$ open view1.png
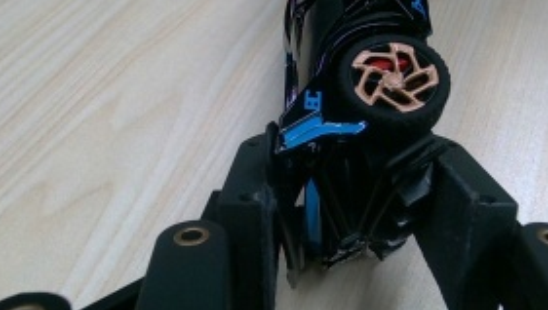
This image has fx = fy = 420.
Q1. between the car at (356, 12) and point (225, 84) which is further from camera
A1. point (225, 84)

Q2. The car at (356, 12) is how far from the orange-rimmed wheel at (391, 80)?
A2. roughly 2.1 cm

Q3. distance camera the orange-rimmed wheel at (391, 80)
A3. roughly 6.7 cm

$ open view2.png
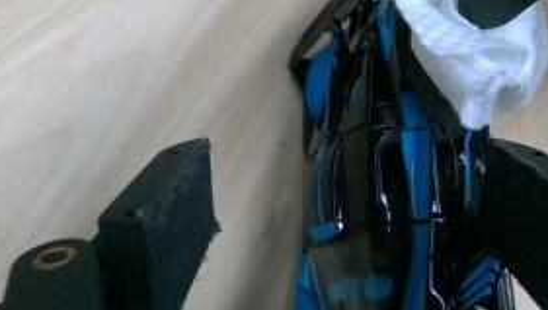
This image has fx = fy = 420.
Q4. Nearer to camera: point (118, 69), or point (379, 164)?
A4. point (379, 164)

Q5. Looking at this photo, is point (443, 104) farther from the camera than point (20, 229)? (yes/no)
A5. no

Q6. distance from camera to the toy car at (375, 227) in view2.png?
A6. roughly 10.9 cm

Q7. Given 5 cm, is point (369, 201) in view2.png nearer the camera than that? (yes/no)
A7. no

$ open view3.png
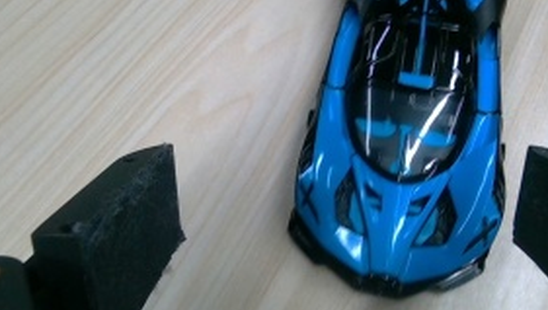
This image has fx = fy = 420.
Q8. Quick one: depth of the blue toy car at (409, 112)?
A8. roughly 14.0 cm

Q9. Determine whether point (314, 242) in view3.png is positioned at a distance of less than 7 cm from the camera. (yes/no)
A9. no

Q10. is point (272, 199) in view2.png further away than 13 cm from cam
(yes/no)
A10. yes

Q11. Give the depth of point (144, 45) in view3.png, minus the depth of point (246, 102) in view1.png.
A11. 3.5 cm

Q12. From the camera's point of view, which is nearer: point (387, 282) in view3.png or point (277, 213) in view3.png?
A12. point (387, 282) in view3.png

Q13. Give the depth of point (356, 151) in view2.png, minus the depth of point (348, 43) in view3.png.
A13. -3.8 cm

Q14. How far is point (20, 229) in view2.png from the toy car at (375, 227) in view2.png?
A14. roughly 10.7 cm

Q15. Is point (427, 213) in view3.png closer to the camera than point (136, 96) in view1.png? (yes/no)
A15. yes

